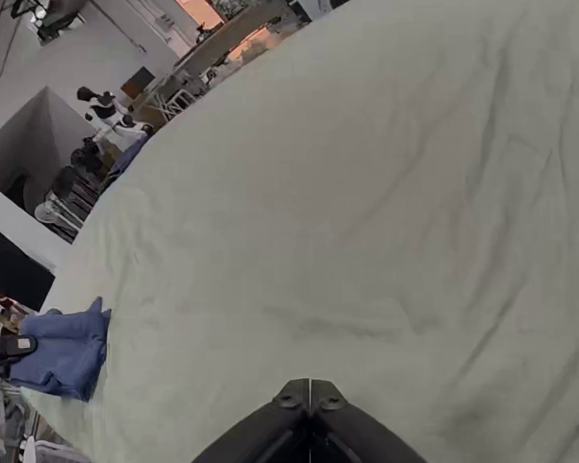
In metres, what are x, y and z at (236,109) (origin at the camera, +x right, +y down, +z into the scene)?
(-0.115, -0.260, 0.607)

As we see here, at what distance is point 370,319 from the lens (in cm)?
16.6

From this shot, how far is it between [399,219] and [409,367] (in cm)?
9.7

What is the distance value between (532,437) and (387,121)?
0.26m

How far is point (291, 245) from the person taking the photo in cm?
24.4

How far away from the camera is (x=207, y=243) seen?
33.4cm

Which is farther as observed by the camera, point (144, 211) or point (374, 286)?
point (144, 211)

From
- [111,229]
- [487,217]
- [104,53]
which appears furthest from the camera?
[104,53]

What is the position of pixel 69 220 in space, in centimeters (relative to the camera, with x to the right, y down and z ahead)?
(-333.1, -21.7, 378.3)

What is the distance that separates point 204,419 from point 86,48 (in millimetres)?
6786

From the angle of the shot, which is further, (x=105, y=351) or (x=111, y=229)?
(x=111, y=229)

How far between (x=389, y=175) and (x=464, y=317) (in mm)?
126

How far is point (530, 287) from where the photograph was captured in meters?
0.12

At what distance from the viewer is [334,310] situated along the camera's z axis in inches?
7.29

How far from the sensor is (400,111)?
25.8 centimetres

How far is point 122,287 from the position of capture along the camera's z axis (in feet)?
1.42

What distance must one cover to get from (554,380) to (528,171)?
0.405 feet

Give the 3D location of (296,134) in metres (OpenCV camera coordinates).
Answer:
(0.007, -0.118, 0.356)

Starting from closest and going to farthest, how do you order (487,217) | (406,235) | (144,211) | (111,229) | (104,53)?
(487,217) < (406,235) < (144,211) < (111,229) < (104,53)

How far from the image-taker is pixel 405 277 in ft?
0.54

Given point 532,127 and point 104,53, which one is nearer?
point 532,127

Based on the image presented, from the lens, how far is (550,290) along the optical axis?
4.18 inches

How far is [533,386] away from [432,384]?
0.164 ft
